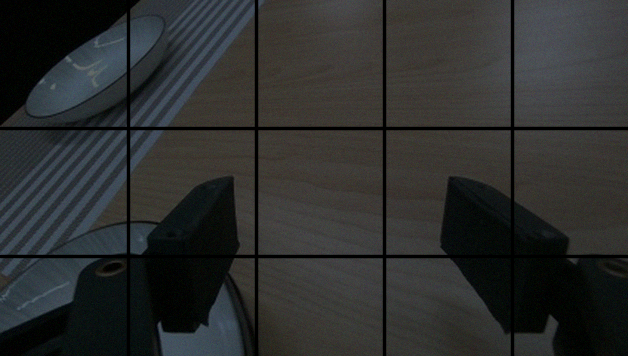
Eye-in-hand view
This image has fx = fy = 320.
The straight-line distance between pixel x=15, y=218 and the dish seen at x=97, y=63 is 0.230m.
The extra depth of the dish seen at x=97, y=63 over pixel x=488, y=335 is 0.295m.
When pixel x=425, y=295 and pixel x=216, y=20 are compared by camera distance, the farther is pixel x=216, y=20.
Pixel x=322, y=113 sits 0.229m from the camera.
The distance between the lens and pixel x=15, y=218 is 0.282m.
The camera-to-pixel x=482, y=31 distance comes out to 0.224m.
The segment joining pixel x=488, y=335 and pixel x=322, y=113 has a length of 0.162m.
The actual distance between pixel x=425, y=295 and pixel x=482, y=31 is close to 0.189m.
